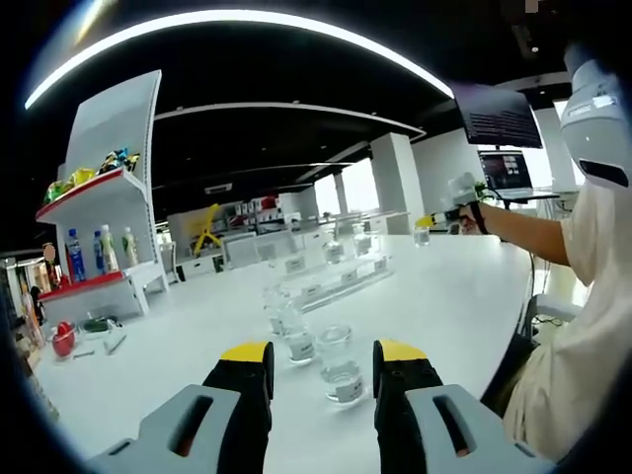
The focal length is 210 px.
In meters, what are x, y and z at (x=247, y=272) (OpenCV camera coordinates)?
(-0.390, 0.160, 1.026)

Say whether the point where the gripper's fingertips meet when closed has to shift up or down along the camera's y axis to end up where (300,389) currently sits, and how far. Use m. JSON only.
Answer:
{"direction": "down", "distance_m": 0.135}

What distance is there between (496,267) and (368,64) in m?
2.973

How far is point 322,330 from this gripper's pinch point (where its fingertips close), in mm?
262

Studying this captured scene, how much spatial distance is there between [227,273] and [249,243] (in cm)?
26.9

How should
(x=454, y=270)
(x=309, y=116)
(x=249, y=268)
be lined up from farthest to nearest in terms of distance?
(x=309, y=116) > (x=249, y=268) > (x=454, y=270)

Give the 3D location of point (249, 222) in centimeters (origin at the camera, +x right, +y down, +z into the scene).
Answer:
(-184.8, -46.3, 503.6)

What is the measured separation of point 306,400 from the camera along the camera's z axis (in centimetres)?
19.3

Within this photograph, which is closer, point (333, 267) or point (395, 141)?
point (333, 267)

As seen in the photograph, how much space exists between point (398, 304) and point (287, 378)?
0.263 m

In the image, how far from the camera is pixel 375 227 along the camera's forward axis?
3433 mm

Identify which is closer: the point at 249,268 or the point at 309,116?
the point at 249,268

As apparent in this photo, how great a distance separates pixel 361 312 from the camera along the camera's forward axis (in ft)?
1.311

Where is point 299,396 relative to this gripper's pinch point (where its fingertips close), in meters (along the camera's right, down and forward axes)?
(-0.025, 0.137, 0.076)

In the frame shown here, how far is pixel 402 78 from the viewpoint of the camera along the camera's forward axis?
2336 mm

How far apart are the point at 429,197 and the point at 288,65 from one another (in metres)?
4.650

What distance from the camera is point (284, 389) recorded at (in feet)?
0.705

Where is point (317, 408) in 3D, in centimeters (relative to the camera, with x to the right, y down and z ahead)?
(-0.6, 18.6, 17.8)

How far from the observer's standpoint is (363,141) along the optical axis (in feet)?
15.646

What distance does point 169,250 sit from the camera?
1639mm

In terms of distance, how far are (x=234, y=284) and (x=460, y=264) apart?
32.52 inches

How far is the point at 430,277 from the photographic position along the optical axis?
485 mm

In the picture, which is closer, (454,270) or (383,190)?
(454,270)

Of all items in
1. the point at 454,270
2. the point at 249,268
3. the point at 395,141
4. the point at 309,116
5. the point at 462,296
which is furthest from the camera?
the point at 395,141

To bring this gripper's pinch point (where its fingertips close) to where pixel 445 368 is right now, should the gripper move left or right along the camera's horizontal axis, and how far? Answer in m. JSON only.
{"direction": "right", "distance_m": 0.152}

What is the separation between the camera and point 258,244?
1302 mm

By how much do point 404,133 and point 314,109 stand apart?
8.887ft
